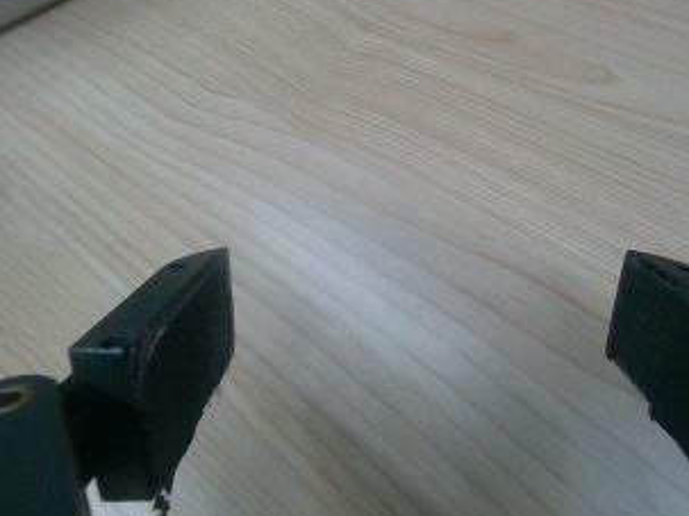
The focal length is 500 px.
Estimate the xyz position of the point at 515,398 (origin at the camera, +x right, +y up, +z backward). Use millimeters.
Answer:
(42, -34, -118)

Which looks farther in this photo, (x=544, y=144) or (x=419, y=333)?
(x=544, y=144)

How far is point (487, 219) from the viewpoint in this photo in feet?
0.485

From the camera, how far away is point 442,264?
141mm

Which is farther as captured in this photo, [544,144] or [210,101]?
[210,101]

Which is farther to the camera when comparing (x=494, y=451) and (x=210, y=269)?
(x=494, y=451)

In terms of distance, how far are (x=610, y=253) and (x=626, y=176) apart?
3.2cm

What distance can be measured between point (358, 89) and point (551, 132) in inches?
2.83

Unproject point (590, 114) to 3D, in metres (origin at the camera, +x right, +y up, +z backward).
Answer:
(0.086, 0.050, -0.168)

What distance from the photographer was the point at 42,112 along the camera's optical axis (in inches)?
7.66

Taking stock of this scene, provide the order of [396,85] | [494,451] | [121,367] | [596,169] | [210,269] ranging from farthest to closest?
[396,85], [596,169], [494,451], [210,269], [121,367]

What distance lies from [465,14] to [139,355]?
20.0cm

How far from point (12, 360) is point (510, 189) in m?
0.151

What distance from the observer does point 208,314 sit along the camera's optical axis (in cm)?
8.8

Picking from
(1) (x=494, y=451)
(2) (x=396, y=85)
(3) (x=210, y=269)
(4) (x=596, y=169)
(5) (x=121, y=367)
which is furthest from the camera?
(2) (x=396, y=85)

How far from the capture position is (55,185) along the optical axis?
173 mm

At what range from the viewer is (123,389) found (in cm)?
6.6

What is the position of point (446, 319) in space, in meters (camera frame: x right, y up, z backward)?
(0.028, -0.016, -0.131)

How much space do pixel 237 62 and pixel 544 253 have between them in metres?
0.142

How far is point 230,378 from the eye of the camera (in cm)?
12.9

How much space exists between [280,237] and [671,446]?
11.4cm

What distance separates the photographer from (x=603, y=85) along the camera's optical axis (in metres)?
0.176

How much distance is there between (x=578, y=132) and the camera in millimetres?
163
